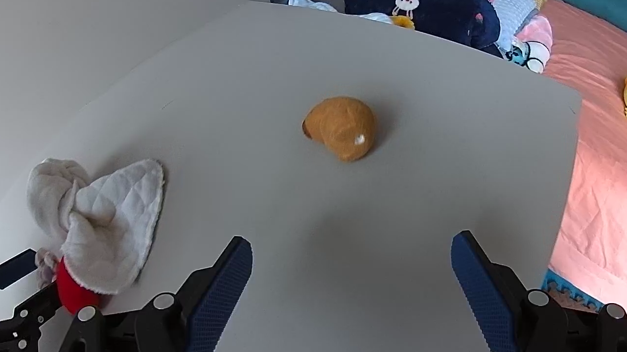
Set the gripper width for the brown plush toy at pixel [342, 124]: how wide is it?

The brown plush toy at pixel [342, 124] has a width of 4.3 cm.

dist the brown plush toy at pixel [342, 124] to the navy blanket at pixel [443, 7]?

The distance separating the brown plush toy at pixel [342, 124] and the navy blanket at pixel [443, 7] is roughly 37.0 cm.

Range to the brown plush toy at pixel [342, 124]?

The depth of the brown plush toy at pixel [342, 124] is 17.1 cm.

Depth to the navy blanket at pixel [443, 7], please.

Along the camera's viewing axis, the navy blanket at pixel [443, 7] is 42.2 cm out.

